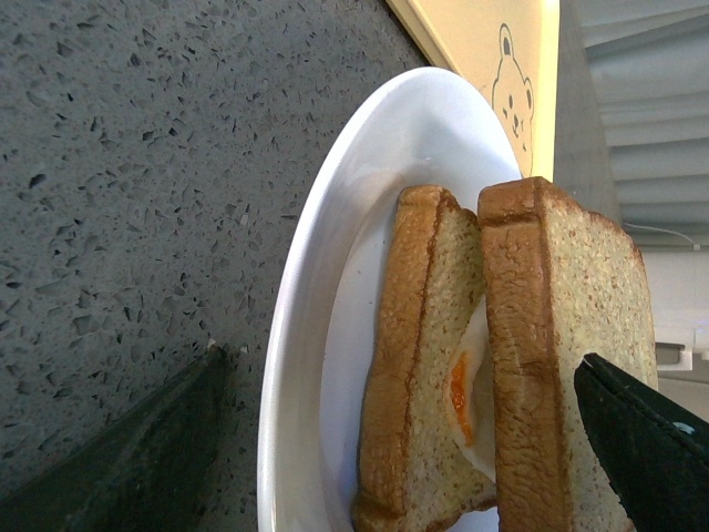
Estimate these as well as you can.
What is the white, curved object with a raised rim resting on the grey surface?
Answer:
It is a white dish.
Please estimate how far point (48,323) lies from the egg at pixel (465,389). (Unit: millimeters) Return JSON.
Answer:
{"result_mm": 124}
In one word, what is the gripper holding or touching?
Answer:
Bread
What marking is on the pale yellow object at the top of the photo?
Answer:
A simple bear drawing
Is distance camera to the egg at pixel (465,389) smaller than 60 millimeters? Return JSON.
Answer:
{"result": false}
